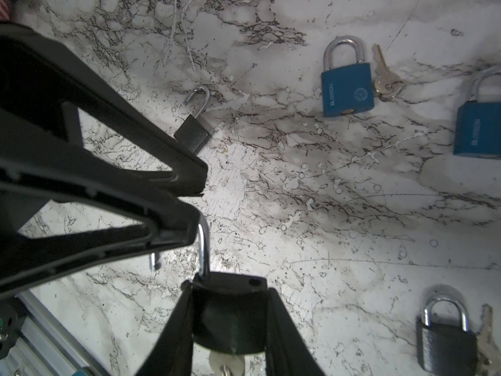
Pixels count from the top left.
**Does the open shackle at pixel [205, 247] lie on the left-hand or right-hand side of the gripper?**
left

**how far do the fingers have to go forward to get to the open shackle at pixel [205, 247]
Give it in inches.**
0.3

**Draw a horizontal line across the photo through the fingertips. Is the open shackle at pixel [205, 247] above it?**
yes

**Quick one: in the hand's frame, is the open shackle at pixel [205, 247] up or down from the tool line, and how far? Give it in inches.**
0.9 up

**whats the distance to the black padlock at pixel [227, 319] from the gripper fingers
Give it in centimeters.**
1.3

